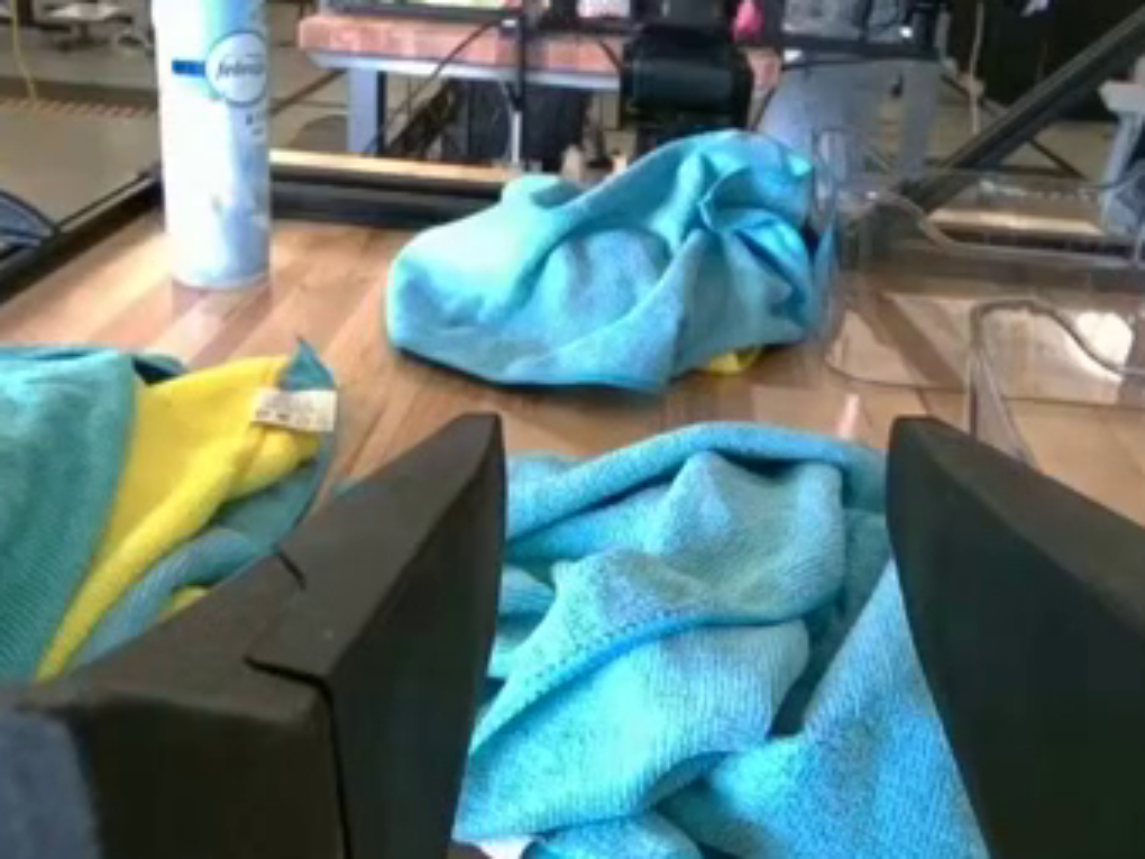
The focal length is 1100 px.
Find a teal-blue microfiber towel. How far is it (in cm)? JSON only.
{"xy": [597, 288], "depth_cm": 59.2}
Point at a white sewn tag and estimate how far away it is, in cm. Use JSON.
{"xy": [291, 409], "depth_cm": 43.2}
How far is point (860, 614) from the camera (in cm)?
32.2
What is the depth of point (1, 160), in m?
3.355
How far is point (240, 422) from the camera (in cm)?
42.0
